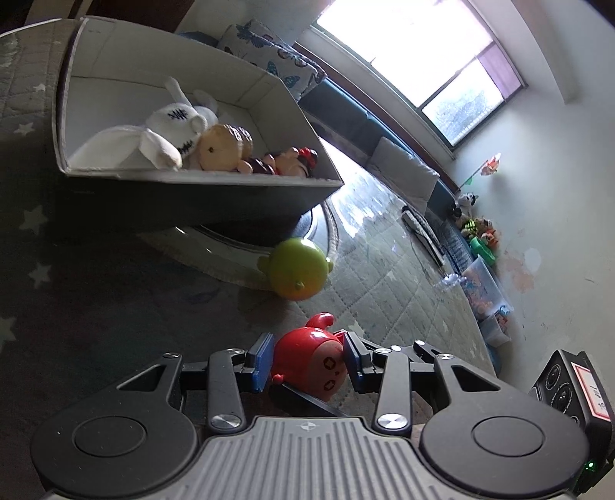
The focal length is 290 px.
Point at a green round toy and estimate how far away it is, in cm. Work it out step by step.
Position in the image: (298, 268)
Edge pixels: (280, 243), (315, 294)
Span in pixels = √((315 − 280)² + (294 − 243)²) = 62 px
True span ≈ 4.5 cm
Depth = focal length × true span ÷ span in pixels = 290 × 4.5 ÷ 62 = 21.0 cm
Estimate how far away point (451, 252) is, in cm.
211.9
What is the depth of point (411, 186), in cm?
196.1
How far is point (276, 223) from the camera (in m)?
0.299
